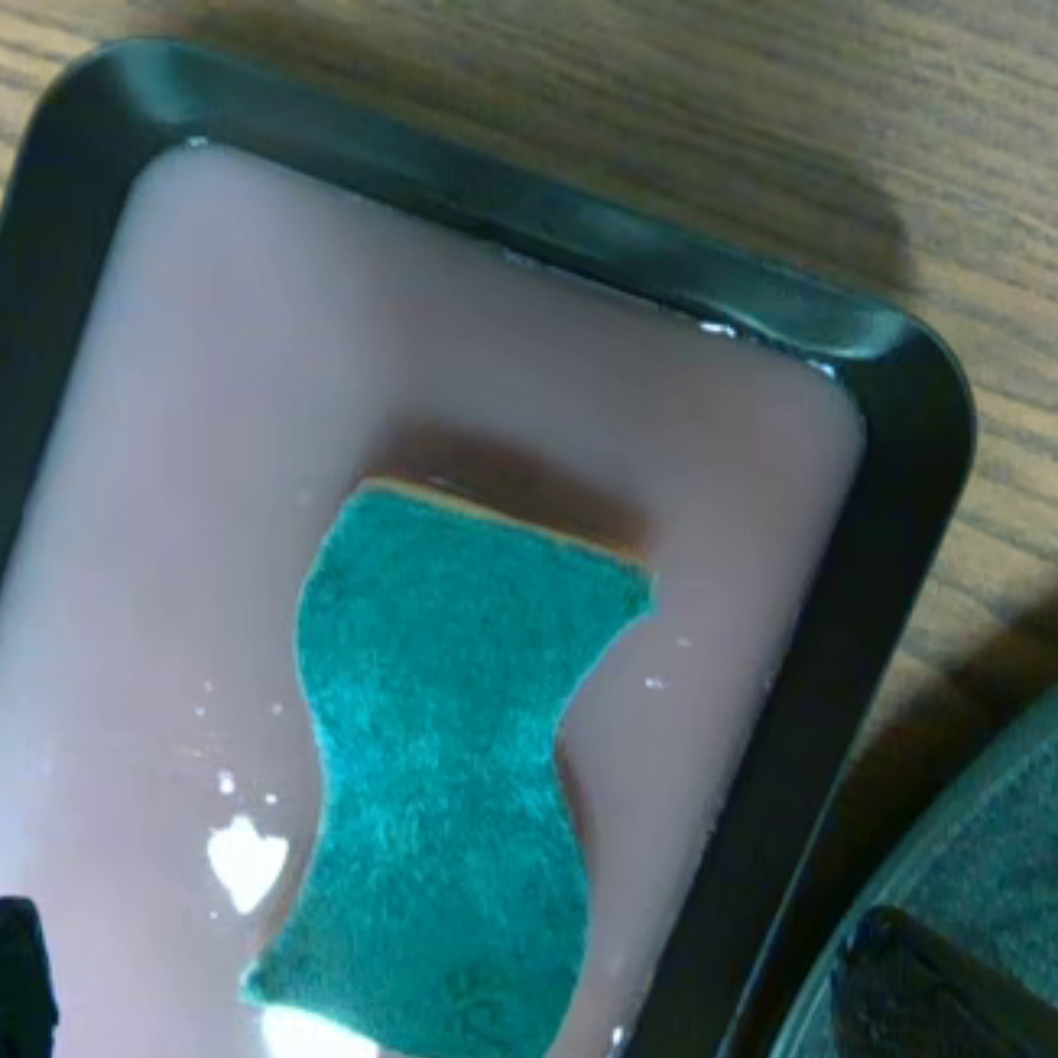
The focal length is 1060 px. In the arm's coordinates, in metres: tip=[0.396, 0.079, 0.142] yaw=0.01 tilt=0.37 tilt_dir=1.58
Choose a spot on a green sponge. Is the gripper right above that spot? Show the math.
Green sponge: pixel (462, 618)
Going straight down, the gripper lands at: (439, 703)
Offset right in the picture ≈ 0.004 m
Offset up in the picture ≈ 0.017 m
Picture right, in the arm's axes = (cos(yaw), sin(yaw)) = (cos(0.01), sin(0.01)) = (1.000, 0.010)
Picture up, in the arm's axes = (-sin(yaw), cos(yaw)) = (-0.010, 1.000)
Move = offset right * picture right + offset up * picture up = 0.004 * (1.000, 0.010) + 0.017 * (-0.010, 1.000) = (0.004, 0.017) m
Goal = tip + move = (0.396, 0.079) + (0.004, 0.017) = (0.400, 0.096) m
Distance to move = sqrt(0.004^2 + 0.017^2) = 0.017 m
Lined up (within 0.02 m)? 0.017 < 0.02, so yes
